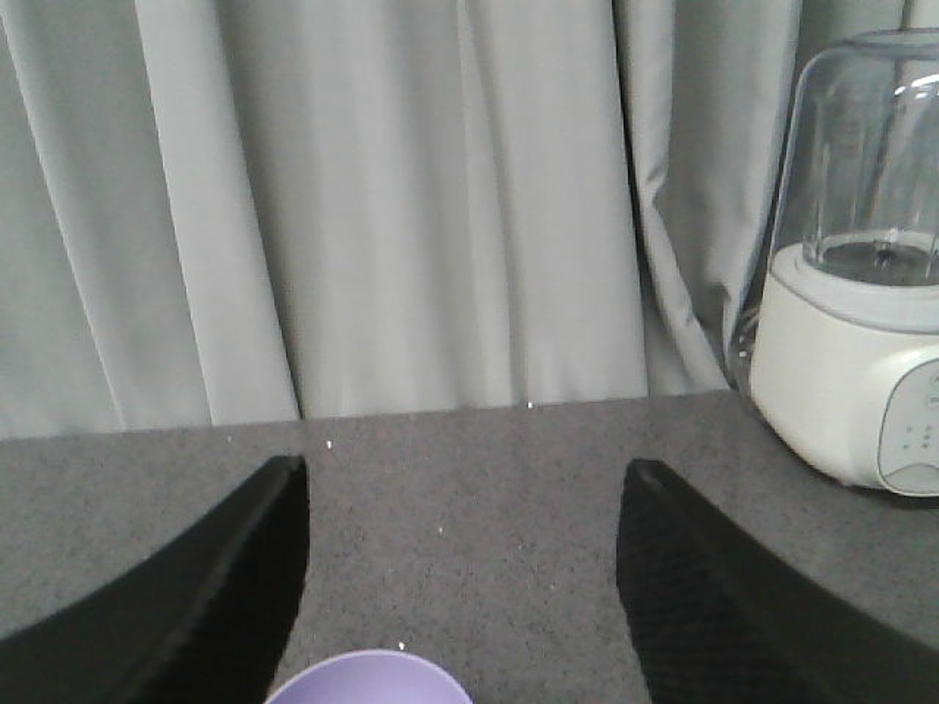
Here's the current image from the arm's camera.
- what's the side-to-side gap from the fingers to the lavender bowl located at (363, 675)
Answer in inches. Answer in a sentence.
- The lateral move that lines the hand up with the lavender bowl located at (363, 675) is 2.5 in left.
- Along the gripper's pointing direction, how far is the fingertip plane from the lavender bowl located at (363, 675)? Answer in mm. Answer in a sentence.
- The remaining forward travel before the fingers are even with the lavender bowl located at (363, 675) is 238 mm.
